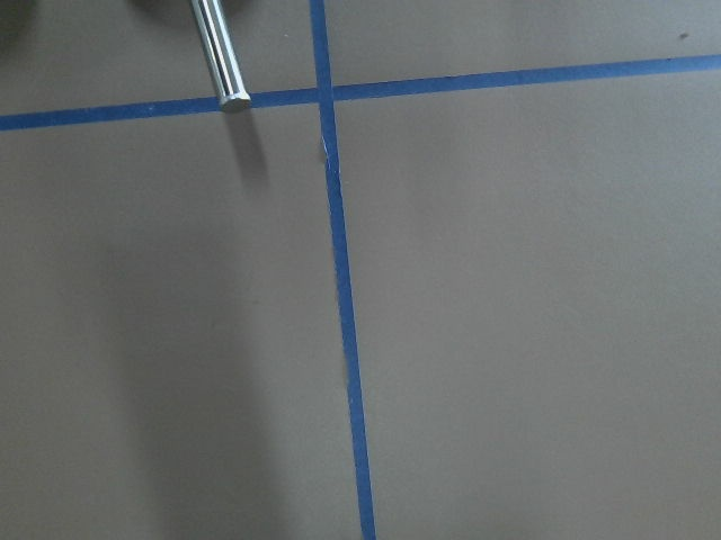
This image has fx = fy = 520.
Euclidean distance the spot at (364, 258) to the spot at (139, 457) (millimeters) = 211
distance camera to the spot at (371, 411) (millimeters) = 372
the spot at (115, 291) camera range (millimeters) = 358
